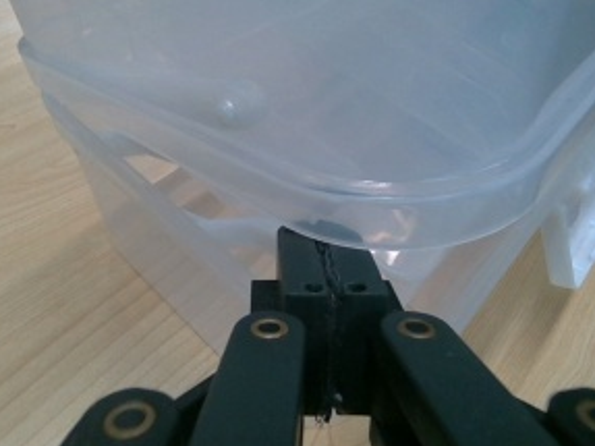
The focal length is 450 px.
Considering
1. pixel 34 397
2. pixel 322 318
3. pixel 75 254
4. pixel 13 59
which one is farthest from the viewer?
pixel 13 59

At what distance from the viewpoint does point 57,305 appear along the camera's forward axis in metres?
0.223

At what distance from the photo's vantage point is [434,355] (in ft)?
0.220

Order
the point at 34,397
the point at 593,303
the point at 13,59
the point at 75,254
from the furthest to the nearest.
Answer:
the point at 13,59 → the point at 593,303 → the point at 75,254 → the point at 34,397

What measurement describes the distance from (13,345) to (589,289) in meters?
0.320

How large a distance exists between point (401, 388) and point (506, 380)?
0.662 ft

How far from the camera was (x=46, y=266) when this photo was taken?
0.235m

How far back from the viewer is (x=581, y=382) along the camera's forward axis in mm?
241

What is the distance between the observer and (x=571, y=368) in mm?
245

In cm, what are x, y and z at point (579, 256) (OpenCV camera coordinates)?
(13.1, 1.6, 21.8)

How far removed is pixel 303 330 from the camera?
7.3 cm

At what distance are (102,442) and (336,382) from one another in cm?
4.5

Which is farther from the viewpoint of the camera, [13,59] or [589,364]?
[13,59]

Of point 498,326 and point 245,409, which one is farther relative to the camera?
point 498,326

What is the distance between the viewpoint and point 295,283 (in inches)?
3.37

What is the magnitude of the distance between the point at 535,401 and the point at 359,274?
0.195 metres

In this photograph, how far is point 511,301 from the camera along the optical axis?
26.6 centimetres

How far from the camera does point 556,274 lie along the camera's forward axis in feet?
0.721

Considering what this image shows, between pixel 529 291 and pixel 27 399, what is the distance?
273 millimetres

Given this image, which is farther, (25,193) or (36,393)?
(25,193)

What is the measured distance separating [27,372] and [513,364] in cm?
24.3

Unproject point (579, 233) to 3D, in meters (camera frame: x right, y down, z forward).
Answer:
(0.133, 0.005, 0.220)

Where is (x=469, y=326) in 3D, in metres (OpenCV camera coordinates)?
(0.094, 0.057, 0.254)
